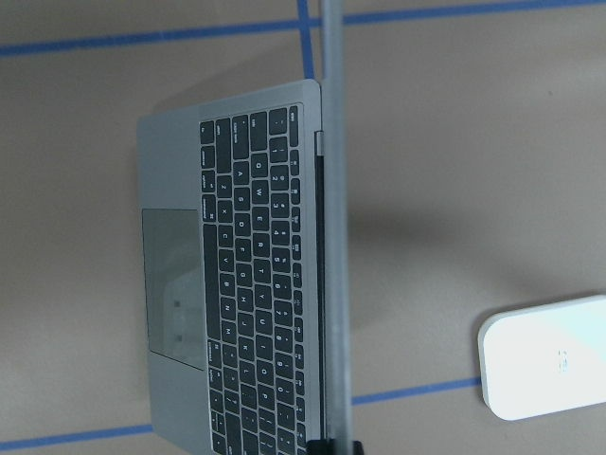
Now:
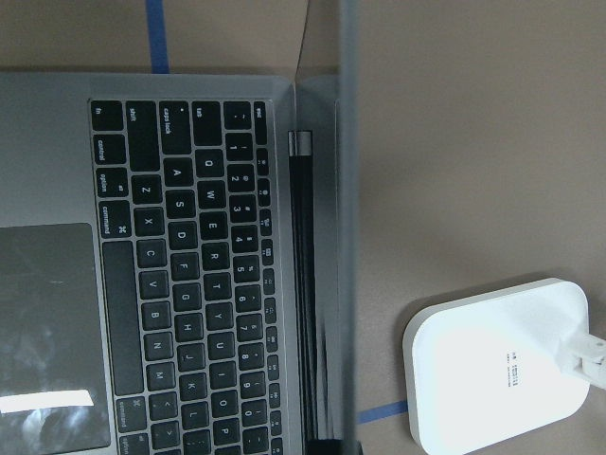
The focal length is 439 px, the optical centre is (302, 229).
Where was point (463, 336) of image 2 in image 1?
[523, 335]
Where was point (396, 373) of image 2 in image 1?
[472, 358]
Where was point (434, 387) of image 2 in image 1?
[500, 369]
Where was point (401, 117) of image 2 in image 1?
[477, 183]
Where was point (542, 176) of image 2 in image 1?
[594, 218]
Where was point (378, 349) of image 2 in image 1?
[459, 340]
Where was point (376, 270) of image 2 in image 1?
[458, 288]
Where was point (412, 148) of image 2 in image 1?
[486, 204]
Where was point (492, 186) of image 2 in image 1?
[551, 227]
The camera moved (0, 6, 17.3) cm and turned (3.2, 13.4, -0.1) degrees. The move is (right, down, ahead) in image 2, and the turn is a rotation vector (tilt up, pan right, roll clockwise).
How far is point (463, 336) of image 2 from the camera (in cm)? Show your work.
Match in image 1: (523, 335)
Lens distortion: small
Without the rotation = (523, 335) rotated by (-3.2, -13.4, 0.1) degrees = (408, 352)
Shift in x = 408 − 463 = -55 px
Pixels from centre = 408 − 302 = 106 px
Depth = (focal length × move right − pixels from centre × move ahead) / shift = (439 × 0 − 106 × 17.3) / (-55) = (0 − 1833.8) / (-55) = -1833.8 / (-55) = 33.3 cm
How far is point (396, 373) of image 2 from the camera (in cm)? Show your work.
Match in image 1: (472, 358)
Lens distortion: small
Without the rotation = (472, 358) rotated by (-3.2, -13.4, 0.1) degrees = (364, 377)
Shift in x = 364 − 396 = -32 px
Pixels from centre = 364 − 302 = 62 px
Depth = (focal length × move right − pixels from centre × move ahead) / shift = (439 × 0 − 62 × 17.3) / (-32) = (0 − 1072.6) / (-32) = -1072.6 / (-32) = 33.5 cm
